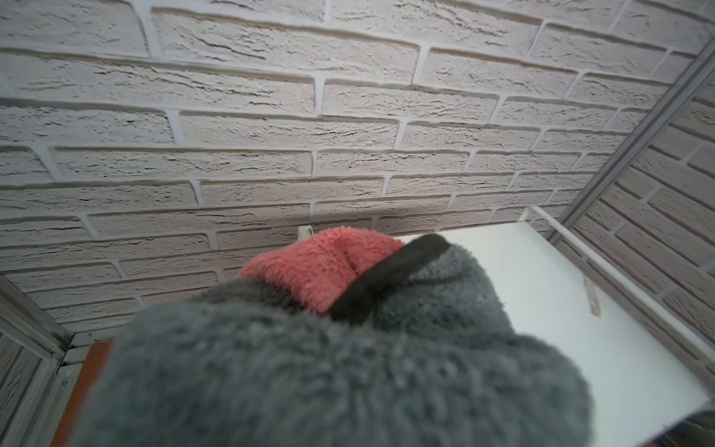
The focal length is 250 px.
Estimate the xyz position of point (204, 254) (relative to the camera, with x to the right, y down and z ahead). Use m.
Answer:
(-0.267, 0.042, 0.453)

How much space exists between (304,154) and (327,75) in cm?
11.1

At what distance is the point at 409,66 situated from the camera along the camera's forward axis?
35.6 cm

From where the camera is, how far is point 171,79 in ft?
0.937

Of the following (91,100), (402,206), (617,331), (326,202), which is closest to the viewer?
(617,331)

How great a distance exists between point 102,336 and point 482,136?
813 millimetres

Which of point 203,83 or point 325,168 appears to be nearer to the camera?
point 203,83

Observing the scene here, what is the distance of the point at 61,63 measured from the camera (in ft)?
0.832

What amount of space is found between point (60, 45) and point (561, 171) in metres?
0.849

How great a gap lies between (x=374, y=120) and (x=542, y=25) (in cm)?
26.6

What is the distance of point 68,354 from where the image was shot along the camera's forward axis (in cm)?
45.9

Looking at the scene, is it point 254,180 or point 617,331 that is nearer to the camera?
point 617,331

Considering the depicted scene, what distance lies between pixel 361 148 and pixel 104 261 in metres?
0.451

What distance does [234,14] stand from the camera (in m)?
0.266

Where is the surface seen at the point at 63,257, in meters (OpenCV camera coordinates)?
(-0.440, 0.039, 0.380)

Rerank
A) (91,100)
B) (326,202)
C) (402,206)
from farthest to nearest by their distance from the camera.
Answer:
(402,206) → (326,202) → (91,100)

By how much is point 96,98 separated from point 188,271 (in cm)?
28.4

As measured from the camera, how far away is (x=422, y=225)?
1.903 ft

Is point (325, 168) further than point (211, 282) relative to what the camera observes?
No

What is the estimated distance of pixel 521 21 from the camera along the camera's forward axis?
35.1 centimetres

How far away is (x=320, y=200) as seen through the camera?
458 mm

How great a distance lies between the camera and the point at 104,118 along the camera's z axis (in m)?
0.289

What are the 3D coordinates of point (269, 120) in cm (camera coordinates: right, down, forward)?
(-11.3, -14.1, 34.5)
